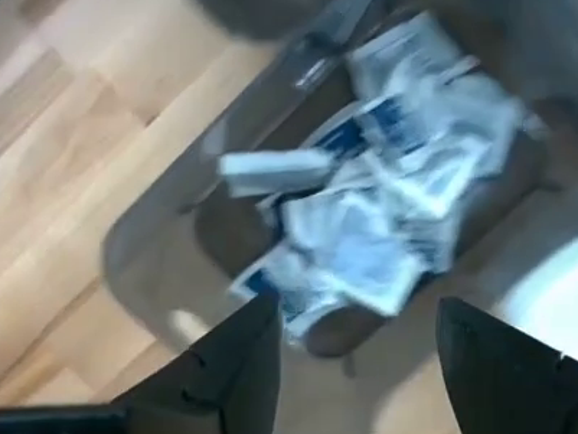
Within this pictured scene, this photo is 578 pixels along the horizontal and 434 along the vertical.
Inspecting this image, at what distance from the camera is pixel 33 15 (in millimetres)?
256

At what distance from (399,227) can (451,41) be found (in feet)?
0.341

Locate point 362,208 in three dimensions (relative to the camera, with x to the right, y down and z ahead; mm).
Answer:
(36, -4, 224)

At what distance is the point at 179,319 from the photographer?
0.204 meters

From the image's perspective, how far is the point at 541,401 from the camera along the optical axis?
62mm

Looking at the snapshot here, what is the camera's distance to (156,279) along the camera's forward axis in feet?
0.696

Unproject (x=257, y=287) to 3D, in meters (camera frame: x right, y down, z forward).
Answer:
(-0.016, 0.038, 0.251)

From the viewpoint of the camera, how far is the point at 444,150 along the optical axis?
0.752 ft

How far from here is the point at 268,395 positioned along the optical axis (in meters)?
0.088

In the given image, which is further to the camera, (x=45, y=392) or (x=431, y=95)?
(x=45, y=392)

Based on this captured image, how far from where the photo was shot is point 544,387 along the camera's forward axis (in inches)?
2.45

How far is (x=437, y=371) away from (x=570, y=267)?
0.114 m

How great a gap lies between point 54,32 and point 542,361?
0.274 meters

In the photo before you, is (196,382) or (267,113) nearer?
(196,382)

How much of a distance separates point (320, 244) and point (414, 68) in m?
0.096

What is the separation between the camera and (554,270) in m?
0.188

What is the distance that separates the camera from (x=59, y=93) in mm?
259

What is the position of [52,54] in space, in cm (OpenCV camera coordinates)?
(-12.4, -8.6, 25.7)

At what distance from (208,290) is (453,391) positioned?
17.1 centimetres

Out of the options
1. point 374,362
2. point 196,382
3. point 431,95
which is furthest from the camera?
point 374,362

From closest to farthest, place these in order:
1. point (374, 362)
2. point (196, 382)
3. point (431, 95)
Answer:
point (196, 382), point (431, 95), point (374, 362)

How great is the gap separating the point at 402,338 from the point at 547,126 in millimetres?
143

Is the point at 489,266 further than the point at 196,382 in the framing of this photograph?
Yes
